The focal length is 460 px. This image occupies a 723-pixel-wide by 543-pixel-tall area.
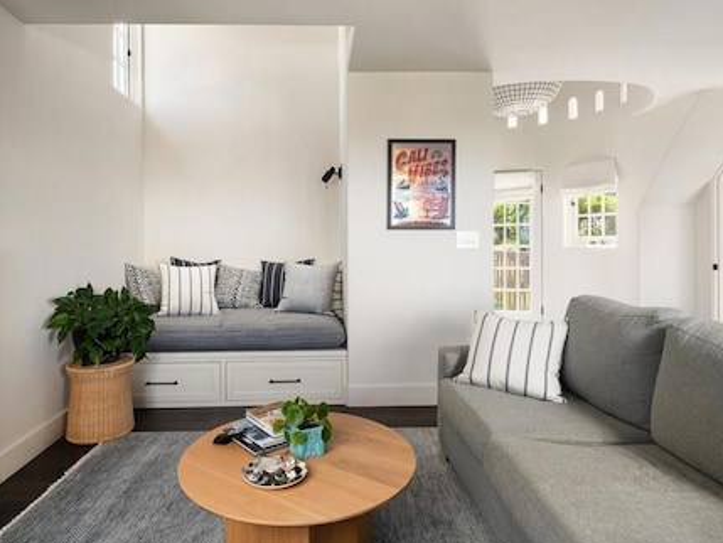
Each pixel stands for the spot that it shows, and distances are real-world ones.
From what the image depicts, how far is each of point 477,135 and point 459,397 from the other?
1882 mm

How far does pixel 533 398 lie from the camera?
2.17m

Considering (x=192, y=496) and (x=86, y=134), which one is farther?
(x=86, y=134)

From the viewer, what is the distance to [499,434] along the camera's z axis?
1807mm

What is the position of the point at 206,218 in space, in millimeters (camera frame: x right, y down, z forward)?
(-1439, -502, 4160)

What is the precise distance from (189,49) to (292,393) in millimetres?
3203

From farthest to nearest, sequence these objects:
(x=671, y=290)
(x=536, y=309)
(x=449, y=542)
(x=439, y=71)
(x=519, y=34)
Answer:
(x=536, y=309)
(x=671, y=290)
(x=439, y=71)
(x=519, y=34)
(x=449, y=542)

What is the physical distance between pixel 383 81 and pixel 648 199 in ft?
10.8

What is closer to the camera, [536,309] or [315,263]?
[315,263]

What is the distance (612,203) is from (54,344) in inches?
210

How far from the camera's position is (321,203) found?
4.25 meters

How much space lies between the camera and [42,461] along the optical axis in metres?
2.48

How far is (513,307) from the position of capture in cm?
591

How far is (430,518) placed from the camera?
6.55 feet

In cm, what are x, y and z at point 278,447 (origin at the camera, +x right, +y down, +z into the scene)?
(-31, 65, 176)

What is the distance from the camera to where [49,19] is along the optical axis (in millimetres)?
2261

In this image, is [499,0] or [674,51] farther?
[674,51]

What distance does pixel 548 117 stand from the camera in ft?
17.9

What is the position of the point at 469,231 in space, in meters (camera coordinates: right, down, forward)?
(0.76, -0.29, 3.27)

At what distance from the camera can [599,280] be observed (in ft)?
17.4

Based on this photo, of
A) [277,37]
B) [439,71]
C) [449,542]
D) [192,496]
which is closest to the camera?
[192,496]

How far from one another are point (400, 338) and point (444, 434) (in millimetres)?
943

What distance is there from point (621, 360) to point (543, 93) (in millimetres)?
2340
